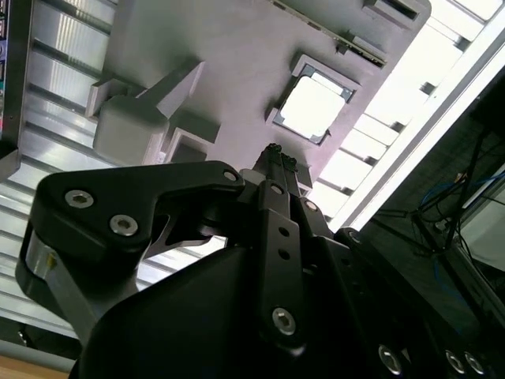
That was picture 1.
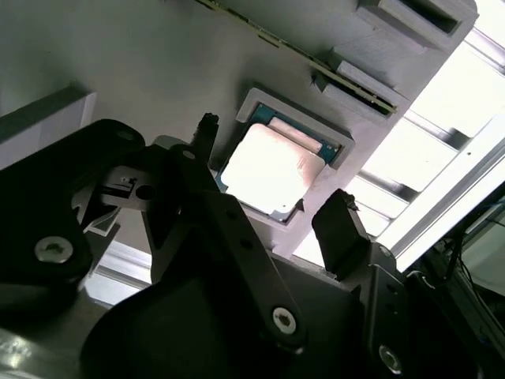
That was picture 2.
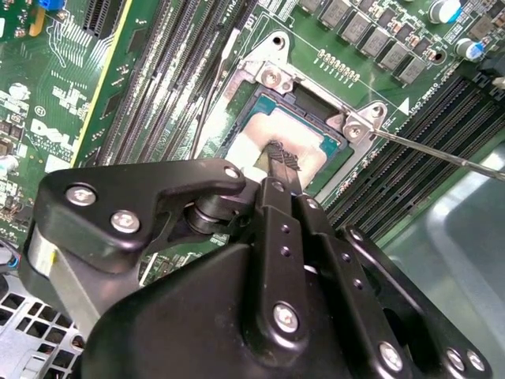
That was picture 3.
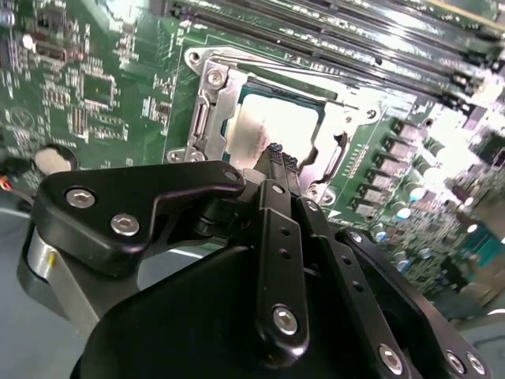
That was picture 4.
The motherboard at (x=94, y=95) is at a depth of 16 cm.
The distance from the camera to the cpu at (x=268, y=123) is 16 cm.
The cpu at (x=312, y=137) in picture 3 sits 15 cm from the camera.
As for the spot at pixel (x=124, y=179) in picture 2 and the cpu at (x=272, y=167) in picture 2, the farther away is the cpu at (x=272, y=167) in picture 2.
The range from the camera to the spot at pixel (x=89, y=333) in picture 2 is 6 cm.
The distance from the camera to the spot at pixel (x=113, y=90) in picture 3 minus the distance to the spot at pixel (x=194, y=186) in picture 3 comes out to 3 cm.
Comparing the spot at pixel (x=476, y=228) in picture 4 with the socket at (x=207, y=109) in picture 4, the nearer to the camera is the socket at (x=207, y=109) in picture 4.
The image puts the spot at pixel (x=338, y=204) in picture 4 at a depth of 19 cm.
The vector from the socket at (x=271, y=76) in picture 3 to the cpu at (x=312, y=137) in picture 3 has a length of 3 cm.
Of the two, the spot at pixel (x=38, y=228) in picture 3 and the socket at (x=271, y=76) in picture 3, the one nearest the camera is the spot at pixel (x=38, y=228) in picture 3.
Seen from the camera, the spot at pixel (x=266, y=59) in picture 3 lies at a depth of 13 cm.
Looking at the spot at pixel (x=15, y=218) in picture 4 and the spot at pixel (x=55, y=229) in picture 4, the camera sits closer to the spot at pixel (x=55, y=229) in picture 4.
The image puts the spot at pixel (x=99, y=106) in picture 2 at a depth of 16 cm.
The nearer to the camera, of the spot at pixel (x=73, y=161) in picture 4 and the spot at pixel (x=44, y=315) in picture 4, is the spot at pixel (x=44, y=315) in picture 4.
